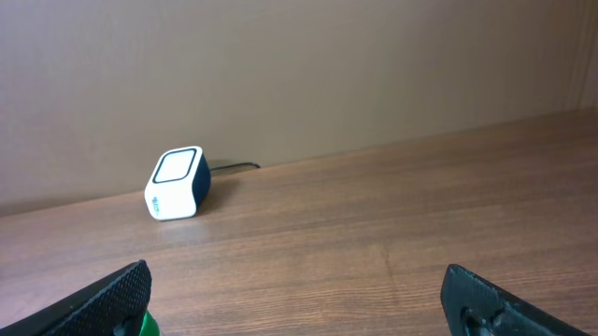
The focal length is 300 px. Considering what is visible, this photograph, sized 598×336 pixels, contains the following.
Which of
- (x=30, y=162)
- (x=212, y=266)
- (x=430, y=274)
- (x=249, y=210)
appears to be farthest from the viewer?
(x=30, y=162)

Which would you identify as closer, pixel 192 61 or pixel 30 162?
pixel 192 61

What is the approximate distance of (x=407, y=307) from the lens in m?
0.283

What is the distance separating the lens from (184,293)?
1.186 ft

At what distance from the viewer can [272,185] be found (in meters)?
0.571

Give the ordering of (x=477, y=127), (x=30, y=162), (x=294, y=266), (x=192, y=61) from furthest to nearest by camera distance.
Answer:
(x=30, y=162) > (x=477, y=127) > (x=192, y=61) > (x=294, y=266)

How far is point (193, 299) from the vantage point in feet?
1.149

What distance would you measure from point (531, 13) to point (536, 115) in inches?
7.54

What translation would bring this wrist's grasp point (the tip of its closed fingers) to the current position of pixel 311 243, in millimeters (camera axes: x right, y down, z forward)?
(20, 65, 301)

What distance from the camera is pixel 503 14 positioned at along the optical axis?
0.512 meters

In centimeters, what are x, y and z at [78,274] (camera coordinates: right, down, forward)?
(-32.2, 16.0, 44.3)

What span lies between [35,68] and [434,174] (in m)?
0.749

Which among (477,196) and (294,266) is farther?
(477,196)

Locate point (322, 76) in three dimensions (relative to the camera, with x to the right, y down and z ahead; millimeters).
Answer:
(50, -170, 566)

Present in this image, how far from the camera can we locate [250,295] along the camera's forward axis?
336 millimetres

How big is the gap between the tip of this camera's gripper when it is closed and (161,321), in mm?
309

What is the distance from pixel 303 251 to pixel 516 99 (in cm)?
51.4

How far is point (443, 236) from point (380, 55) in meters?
0.343

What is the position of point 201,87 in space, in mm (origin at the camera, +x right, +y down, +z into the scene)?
(-182, -153, 582)

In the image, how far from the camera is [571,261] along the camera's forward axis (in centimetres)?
29.1

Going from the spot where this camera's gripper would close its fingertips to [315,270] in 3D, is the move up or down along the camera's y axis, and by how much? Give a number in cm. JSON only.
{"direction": "down", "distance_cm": 8.5}

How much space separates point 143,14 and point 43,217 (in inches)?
19.76

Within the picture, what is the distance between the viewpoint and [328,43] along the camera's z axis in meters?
0.540

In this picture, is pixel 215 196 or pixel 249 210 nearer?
pixel 249 210

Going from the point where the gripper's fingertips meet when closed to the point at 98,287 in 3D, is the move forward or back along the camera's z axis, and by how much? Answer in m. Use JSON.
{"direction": "back", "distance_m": 0.021}

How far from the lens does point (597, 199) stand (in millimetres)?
359

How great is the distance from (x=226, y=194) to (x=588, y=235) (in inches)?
20.05
